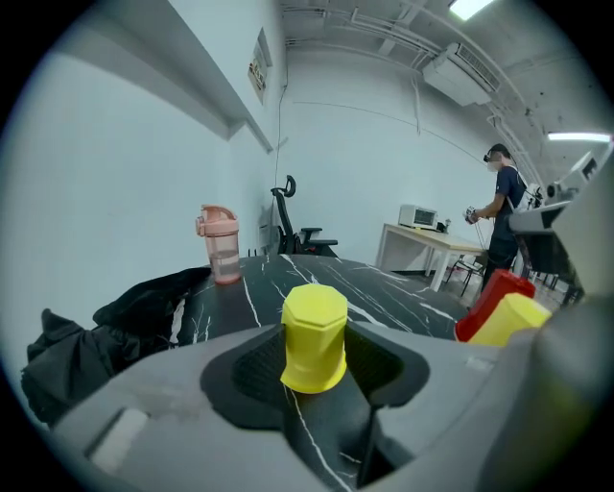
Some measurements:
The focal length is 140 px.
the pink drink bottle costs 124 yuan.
Is the point at (248,292) nearer the camera than the yellow cup at (314,336), or is it the reverse?

the yellow cup at (314,336)

Find the distance between the point at (296,132) and the camera. (Unit: meters)

1.319 m

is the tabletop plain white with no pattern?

no, the tabletop is black with white marble-like veins.

the point at (313,192) or the point at (284,216) nearer to camera

the point at (284,216)

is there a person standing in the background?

yes, over on the right.

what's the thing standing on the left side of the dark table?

it's a pink bottle with a see-through lower part.

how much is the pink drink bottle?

it costs 124 yuan.

From where this photo was taken, how far away is the point at (356,308)? (Unit: meters)

0.264 m

